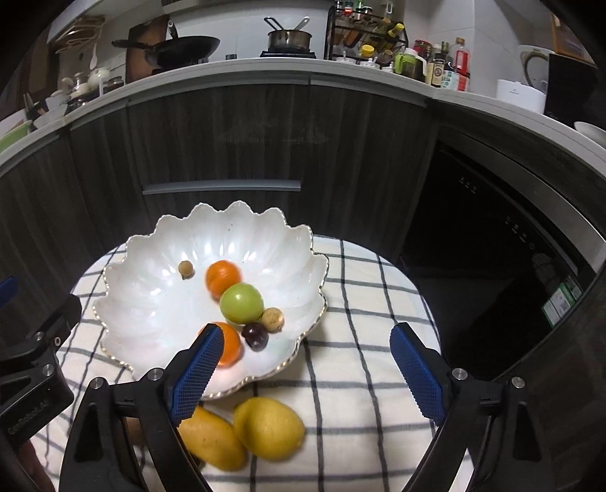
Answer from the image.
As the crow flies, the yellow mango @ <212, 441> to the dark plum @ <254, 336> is 11.8 cm.
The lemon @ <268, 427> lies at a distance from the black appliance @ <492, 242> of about 52.7 cm.
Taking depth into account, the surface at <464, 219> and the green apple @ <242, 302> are 55.3 cm apart.
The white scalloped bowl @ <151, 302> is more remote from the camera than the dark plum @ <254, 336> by 3.6 cm.
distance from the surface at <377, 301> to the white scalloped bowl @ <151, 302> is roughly 31.3 cm
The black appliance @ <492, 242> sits 39.0 cm from the camera.
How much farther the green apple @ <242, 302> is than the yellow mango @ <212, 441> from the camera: 9.5 cm.
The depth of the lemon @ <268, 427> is 14.4 cm.
